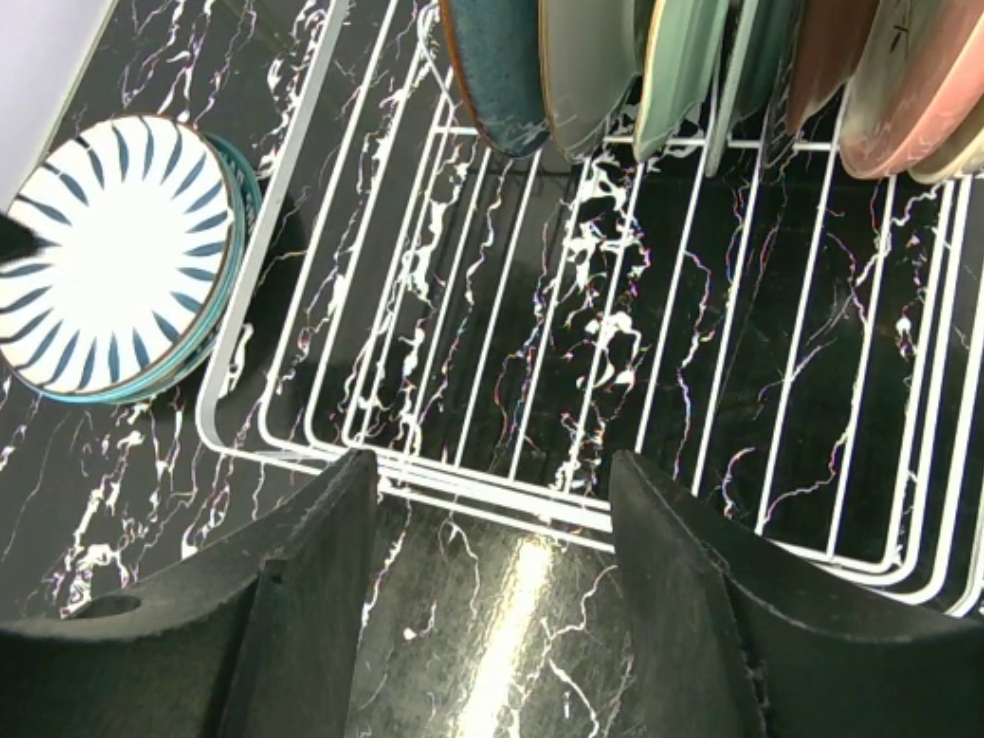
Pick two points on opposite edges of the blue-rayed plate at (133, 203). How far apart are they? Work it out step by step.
Actual size ≈ 20.4 cm
Edges: (72, 401), (162, 119)
Size in pixels = √((162 − 72)² + (401 − 119)²) = 296 px
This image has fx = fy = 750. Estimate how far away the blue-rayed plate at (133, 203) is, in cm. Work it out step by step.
Depth = focal length × actual size / size in pixels = 750 × 20.4 / 296 = 51.7 cm
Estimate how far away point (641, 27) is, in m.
0.299
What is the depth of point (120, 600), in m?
0.079
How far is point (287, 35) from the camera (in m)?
0.548
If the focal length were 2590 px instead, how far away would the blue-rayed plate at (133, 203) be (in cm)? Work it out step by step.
Depth = focal length × actual size / size in pixels = 2590 × 20.4 / 296 = 178.5 cm
